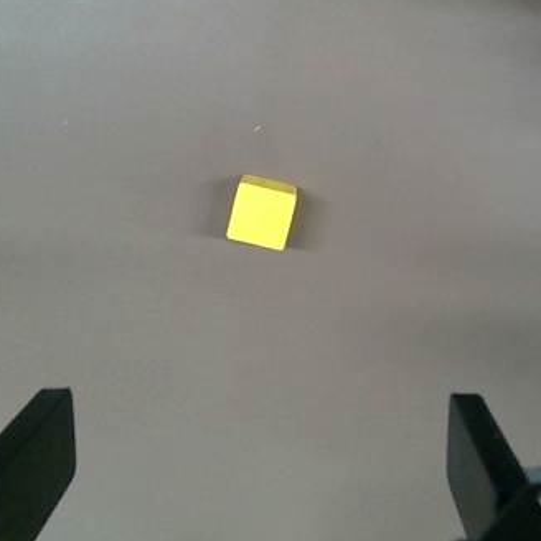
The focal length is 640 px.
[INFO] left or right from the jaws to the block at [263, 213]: left
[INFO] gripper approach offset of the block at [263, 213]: 37.2 cm
